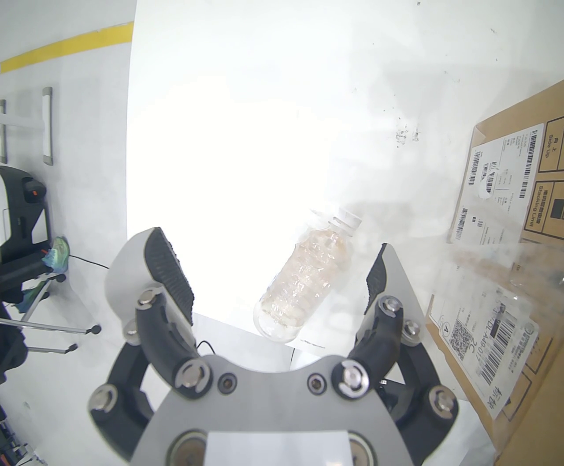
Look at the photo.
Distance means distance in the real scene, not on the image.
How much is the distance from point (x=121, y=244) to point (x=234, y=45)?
Roughly 133.7 cm
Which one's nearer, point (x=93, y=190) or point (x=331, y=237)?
Point (x=331, y=237)
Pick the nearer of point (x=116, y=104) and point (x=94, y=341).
Point (x=116, y=104)
